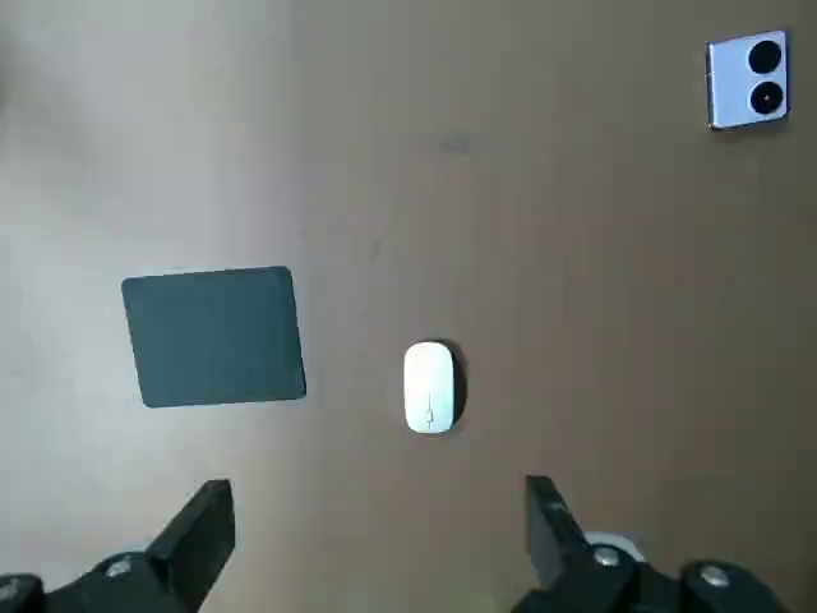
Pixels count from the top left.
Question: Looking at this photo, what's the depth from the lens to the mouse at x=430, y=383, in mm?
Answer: Looks like 579 millimeters.

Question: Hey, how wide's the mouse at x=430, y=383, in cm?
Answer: 6 centimeters or so.

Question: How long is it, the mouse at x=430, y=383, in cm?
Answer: around 11 centimeters

